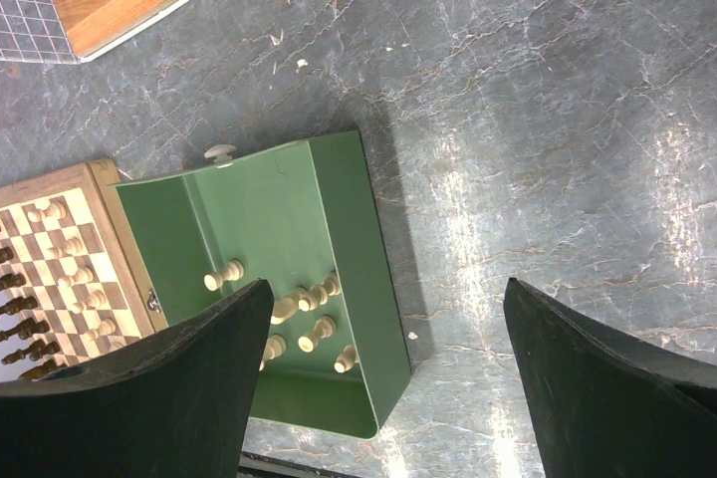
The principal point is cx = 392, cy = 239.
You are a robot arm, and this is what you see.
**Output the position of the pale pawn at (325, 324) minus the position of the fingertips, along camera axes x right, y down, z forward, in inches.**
(-2.0, 1.9, 7.4)

